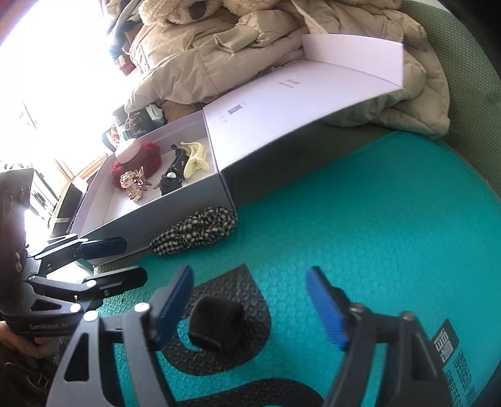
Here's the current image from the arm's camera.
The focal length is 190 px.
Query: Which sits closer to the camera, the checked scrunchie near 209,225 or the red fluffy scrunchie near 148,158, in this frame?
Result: the checked scrunchie
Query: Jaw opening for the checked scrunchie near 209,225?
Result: approx. 0.029 meters
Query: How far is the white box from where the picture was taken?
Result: approx. 0.186 meters
